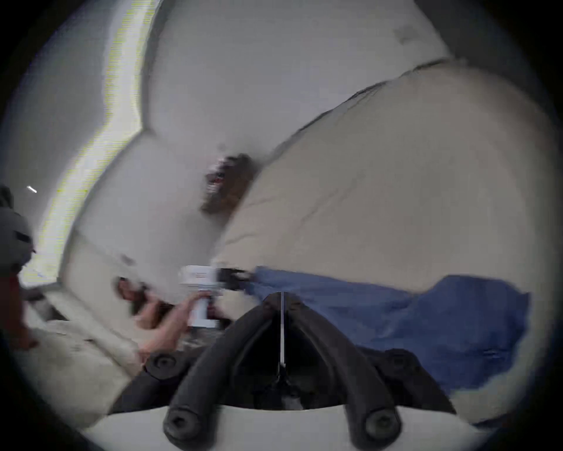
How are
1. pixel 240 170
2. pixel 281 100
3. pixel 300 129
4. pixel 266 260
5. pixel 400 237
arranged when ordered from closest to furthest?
1. pixel 400 237
2. pixel 266 260
3. pixel 281 100
4. pixel 300 129
5. pixel 240 170

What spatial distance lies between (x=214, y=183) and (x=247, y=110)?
852 mm

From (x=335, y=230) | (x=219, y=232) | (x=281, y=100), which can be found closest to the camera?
(x=335, y=230)

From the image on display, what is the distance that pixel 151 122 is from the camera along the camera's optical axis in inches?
67.77

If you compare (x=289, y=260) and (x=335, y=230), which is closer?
(x=335, y=230)

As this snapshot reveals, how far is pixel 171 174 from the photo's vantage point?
210.0 cm

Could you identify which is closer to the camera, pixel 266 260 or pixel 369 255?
pixel 369 255

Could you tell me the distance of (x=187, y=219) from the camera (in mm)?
2208

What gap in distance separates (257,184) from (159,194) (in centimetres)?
172.8

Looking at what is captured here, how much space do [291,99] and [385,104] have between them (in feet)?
2.76

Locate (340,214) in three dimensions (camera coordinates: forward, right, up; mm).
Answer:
(430, 158, 31)

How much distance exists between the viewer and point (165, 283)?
192.5 centimetres

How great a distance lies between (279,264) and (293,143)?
40.75 inches

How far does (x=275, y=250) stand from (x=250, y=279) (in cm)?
13.3

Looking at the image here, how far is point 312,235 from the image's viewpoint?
0.47 m

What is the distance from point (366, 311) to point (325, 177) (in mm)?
478

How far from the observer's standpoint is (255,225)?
84.3cm

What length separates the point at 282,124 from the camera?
1.38 metres

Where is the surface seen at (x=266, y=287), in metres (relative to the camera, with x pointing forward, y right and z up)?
(0.457, -0.042, -0.177)

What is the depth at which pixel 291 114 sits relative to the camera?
4.095 ft

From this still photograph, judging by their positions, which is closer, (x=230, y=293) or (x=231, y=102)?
(x=230, y=293)

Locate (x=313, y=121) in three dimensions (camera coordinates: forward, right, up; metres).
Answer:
(1.192, 0.267, 0.866)

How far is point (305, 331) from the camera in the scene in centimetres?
6.6
